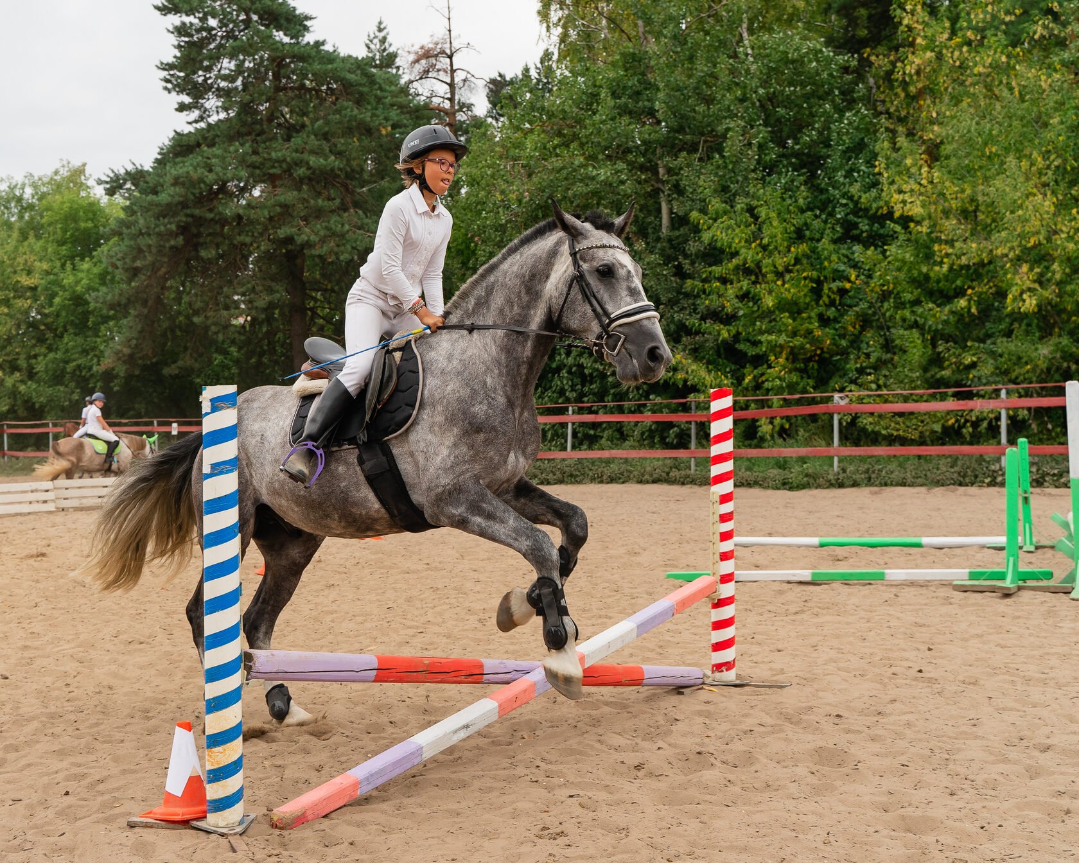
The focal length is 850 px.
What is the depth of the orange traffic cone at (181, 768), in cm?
302.5
